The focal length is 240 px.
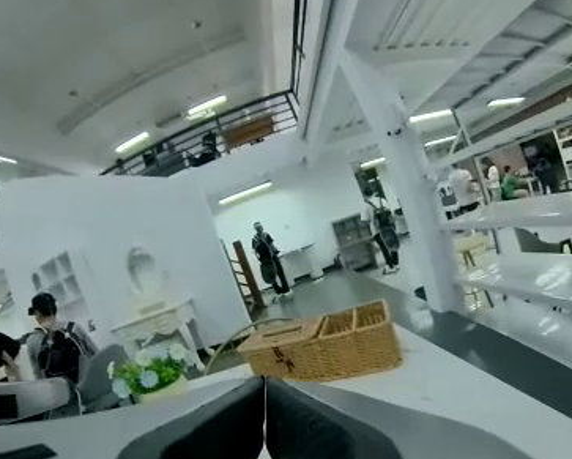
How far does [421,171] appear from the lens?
169.8cm

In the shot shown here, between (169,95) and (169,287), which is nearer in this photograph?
(169,287)

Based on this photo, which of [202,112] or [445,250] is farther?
[202,112]

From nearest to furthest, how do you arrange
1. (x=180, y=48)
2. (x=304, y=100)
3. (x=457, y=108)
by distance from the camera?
(x=457, y=108)
(x=304, y=100)
(x=180, y=48)

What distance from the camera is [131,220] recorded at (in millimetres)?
2638

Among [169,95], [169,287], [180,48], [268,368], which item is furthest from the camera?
[169,95]

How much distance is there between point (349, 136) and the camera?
427.6 centimetres

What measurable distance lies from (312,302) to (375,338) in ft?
10.560

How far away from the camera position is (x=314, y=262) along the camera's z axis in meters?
5.039

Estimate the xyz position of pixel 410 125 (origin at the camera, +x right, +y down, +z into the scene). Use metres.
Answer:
(0.970, -0.828, 1.725)

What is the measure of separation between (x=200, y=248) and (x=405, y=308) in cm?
236.5

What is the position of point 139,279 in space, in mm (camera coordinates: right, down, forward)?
(-1815, 589, 2581)

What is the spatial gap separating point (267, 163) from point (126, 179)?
250.7 centimetres

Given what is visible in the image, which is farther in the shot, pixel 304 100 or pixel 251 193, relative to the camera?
pixel 251 193

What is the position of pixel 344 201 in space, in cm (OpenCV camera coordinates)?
(127.6, -63.3, 519.8)

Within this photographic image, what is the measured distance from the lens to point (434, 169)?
1.607 metres

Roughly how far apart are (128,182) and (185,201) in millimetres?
816

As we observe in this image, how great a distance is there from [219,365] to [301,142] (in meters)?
3.892

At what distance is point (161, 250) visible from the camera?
265.5cm

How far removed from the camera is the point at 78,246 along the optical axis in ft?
8.153

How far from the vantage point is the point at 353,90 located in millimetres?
1949

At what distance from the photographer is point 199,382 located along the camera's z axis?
53.9 centimetres

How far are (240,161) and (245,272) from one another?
2042 millimetres
